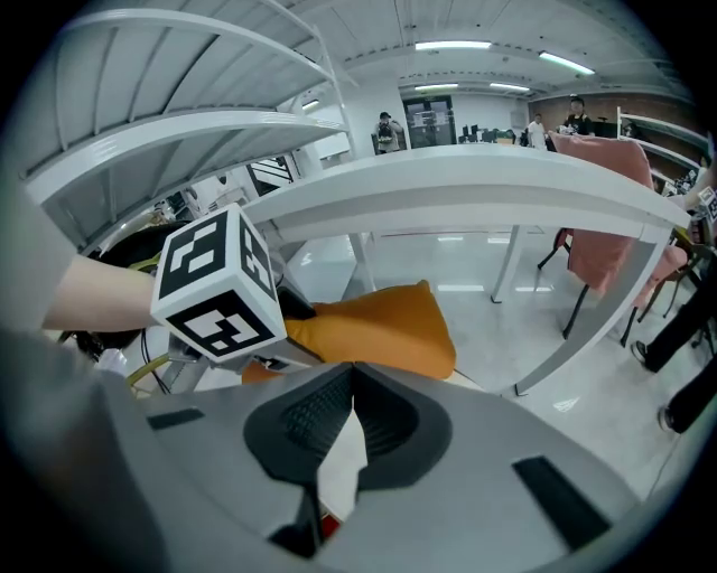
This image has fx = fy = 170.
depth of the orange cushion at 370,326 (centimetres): 21.6
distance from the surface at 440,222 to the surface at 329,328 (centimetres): 18.4
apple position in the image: not in view
